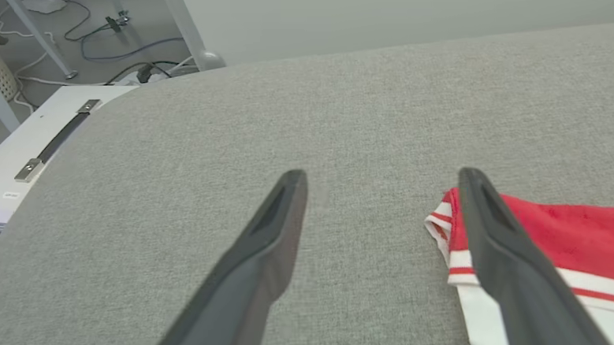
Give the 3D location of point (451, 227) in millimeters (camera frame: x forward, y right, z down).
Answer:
(219, 85, 33)

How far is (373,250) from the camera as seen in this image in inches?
8.98

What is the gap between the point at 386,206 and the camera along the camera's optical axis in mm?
245

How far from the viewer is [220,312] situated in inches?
2.68

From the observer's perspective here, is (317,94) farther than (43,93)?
No

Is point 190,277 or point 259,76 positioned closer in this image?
point 190,277

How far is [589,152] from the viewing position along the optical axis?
9.18 inches

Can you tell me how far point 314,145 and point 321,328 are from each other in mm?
137

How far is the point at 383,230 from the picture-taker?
0.770ft

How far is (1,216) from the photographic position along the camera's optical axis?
0.651m

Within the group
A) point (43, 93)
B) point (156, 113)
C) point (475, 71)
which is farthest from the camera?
point (43, 93)

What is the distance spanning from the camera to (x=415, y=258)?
218mm

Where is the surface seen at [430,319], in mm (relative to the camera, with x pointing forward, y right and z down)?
(196, 65, 77)

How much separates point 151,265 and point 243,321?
0.215m

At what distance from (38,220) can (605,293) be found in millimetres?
392

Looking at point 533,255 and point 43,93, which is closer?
point 533,255

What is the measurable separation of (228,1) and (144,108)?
0.949 feet

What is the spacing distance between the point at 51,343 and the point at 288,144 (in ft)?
0.630

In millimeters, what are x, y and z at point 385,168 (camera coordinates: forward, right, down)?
(266, 56, -3)

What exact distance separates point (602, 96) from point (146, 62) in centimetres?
123.1

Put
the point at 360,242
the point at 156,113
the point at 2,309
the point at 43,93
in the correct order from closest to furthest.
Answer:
the point at 360,242 → the point at 2,309 → the point at 156,113 → the point at 43,93

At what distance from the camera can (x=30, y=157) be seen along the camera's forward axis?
0.726 meters

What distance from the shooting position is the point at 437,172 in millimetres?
252
